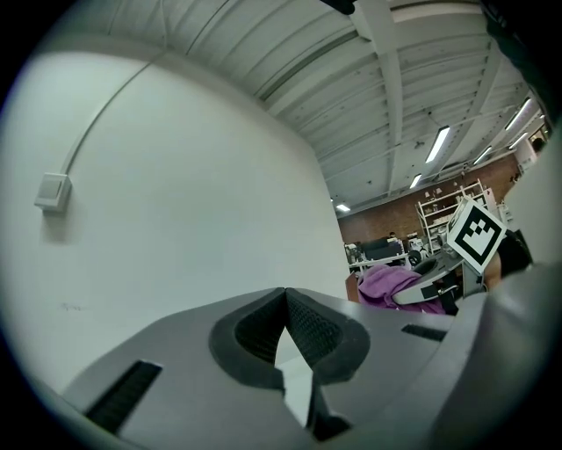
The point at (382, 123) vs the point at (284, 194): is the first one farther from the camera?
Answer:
Yes.
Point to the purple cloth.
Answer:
(394, 286)
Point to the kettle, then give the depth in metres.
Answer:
No kettle in this image.
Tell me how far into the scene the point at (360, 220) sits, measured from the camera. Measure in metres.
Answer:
4.98 m.
